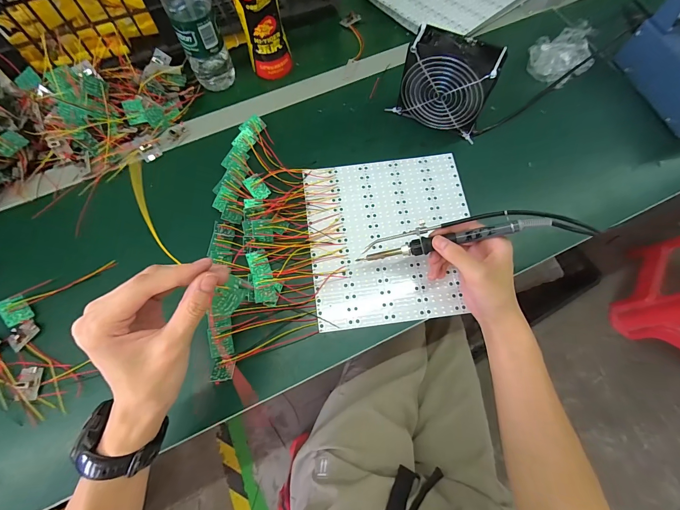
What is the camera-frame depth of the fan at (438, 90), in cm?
44.3
